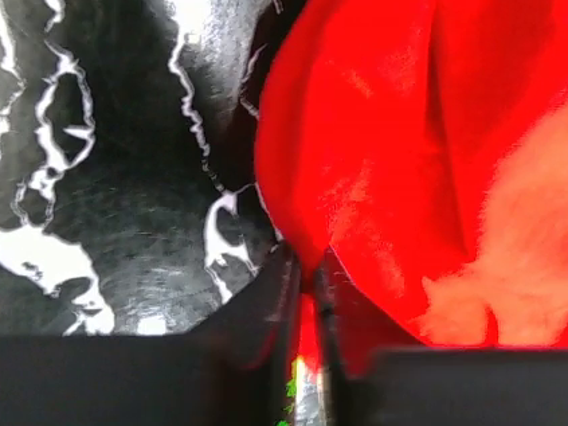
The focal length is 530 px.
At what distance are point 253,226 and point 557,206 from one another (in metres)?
0.096

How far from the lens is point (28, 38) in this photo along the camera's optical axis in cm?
10.9

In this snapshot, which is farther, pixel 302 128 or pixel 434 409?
pixel 302 128

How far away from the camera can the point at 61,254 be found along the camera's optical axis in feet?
0.447

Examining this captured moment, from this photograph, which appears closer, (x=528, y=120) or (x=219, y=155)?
(x=528, y=120)

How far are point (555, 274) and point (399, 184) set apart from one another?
73 millimetres

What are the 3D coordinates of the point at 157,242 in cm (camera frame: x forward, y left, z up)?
(14.4, 3.4, -0.8)

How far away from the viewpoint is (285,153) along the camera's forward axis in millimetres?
124

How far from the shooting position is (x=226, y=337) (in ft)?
0.271

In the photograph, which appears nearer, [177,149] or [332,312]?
[332,312]

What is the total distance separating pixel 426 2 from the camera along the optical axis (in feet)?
0.362

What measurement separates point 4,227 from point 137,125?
0.040 m

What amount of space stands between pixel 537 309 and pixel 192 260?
125mm

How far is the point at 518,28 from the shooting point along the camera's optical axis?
0.108 metres

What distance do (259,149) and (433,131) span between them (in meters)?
0.046

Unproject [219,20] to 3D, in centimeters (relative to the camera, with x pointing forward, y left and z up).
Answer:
(12.0, 1.5, 4.4)

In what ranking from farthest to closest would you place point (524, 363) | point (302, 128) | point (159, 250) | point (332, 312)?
point (159, 250) → point (302, 128) → point (332, 312) → point (524, 363)

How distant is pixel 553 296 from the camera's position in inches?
7.14

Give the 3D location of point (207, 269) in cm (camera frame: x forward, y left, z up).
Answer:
(15.4, 2.2, -1.6)

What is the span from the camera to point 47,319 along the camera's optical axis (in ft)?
0.474

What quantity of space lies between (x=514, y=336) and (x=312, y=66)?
0.140m

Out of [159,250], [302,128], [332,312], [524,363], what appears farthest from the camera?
[159,250]

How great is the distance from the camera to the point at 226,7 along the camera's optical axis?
119mm
